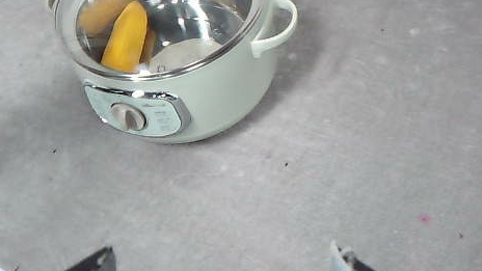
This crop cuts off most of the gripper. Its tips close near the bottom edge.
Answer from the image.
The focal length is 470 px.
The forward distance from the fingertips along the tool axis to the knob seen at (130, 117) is 37.0 cm.
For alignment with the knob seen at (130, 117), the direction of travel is left.
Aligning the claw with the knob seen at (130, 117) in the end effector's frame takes 10.5 cm to the left and 5.8 cm down.
